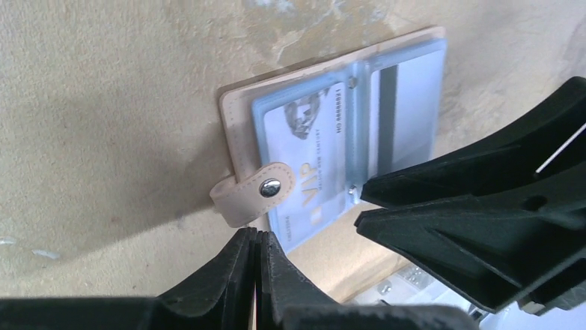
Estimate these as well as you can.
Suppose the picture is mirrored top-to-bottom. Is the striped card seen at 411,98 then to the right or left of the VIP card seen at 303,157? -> right
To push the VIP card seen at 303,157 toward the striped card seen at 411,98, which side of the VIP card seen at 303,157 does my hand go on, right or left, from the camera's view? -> left
